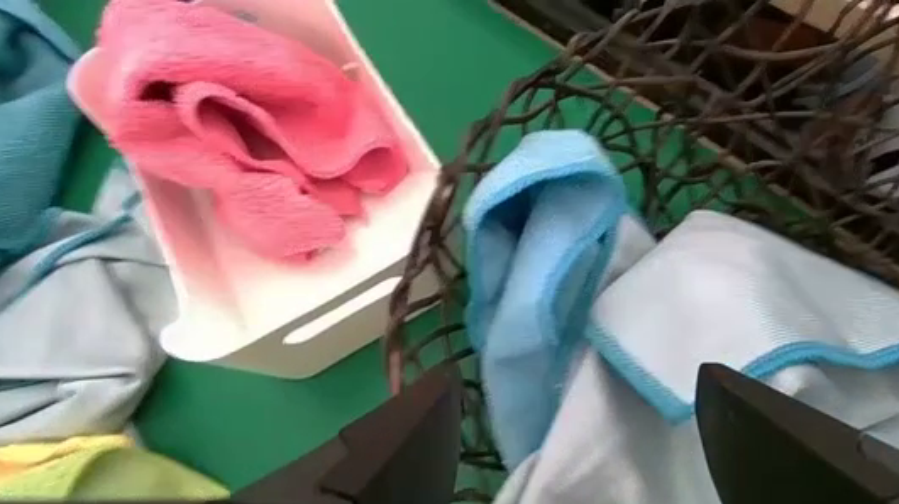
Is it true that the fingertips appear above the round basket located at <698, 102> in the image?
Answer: No.
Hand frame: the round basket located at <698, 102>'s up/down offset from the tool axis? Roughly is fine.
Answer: Up: 0.05 m.
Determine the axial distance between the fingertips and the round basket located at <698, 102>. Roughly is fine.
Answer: 0.19 m.
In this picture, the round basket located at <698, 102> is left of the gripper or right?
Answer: Right.
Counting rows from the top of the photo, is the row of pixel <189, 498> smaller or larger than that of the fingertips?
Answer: Larger.
